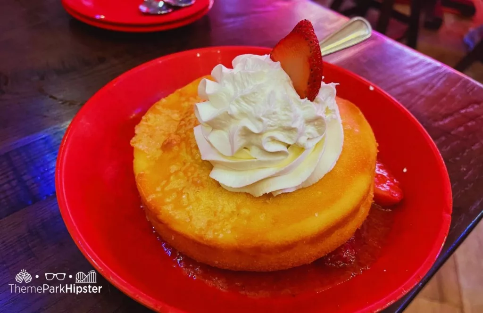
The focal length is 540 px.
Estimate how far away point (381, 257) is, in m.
0.282
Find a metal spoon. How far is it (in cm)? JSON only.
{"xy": [346, 36], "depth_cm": 39.2}
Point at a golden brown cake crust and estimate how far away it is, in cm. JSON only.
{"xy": [243, 213], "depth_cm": 27.1}
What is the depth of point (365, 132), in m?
0.312
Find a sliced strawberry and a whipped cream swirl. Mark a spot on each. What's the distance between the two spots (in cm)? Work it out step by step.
Sliced strawberry: pixel (301, 59), depth ~ 27.6 cm
Whipped cream swirl: pixel (265, 128), depth ~ 27.1 cm
Gap across the image ~ 4.0 cm
Depth gap = 27.6 - 27.1 = 0.5 cm
Total distance = sqrt(gap across the image**2 + depth gap**2) = sqrt(4.0**2 + 0.5**2) = 4.0 cm
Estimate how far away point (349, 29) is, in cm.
39.5
